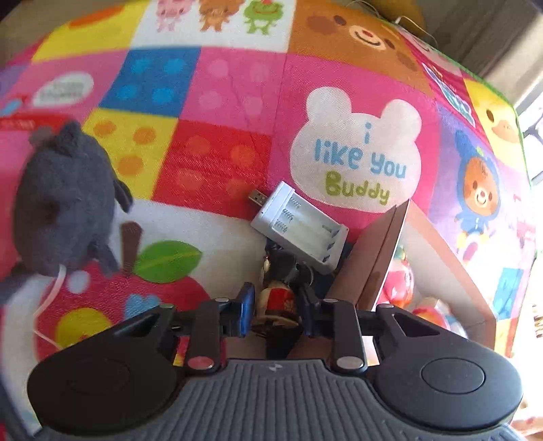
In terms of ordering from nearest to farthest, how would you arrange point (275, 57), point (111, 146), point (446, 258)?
point (111, 146) → point (446, 258) → point (275, 57)

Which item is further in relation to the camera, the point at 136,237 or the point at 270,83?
the point at 270,83

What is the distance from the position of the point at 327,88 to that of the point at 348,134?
0.054 m

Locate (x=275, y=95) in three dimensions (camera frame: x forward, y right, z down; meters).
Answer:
(0.234, 0.000, -0.137)

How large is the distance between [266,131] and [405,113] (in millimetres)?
157

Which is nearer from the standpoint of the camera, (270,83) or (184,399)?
(184,399)

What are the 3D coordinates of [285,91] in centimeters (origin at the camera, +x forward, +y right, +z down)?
(23.4, 1.1, -14.1)

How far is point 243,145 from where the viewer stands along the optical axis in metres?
0.232

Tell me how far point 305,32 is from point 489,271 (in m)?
0.414

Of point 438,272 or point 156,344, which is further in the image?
point 438,272

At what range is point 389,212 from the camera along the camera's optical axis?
0.694ft

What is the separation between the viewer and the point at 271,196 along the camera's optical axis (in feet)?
0.658

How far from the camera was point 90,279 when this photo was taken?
0.425 ft

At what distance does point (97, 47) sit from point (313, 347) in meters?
0.392

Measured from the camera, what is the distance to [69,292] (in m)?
0.119

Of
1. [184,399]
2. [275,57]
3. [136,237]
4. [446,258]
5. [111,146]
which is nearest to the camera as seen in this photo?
[184,399]

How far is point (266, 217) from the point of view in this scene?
0.191 metres

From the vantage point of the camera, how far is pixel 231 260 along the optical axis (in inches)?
7.12

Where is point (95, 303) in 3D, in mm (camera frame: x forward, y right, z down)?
(125, -113, 47)

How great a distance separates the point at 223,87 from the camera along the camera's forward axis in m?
0.229

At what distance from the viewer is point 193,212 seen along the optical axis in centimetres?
18.6

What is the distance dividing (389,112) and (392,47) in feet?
0.384

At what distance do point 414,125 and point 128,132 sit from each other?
297 millimetres
